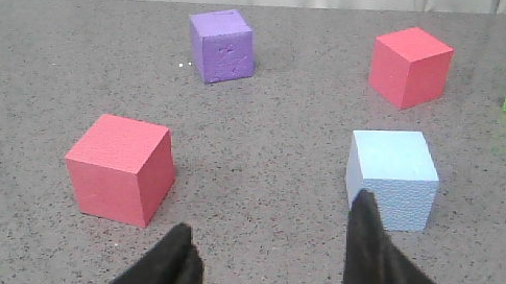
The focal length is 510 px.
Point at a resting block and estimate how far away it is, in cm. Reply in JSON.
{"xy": [120, 166], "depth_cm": 38.8}
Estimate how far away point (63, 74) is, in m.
0.60
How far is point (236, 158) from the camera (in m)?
0.49
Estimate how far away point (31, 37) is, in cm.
67.1
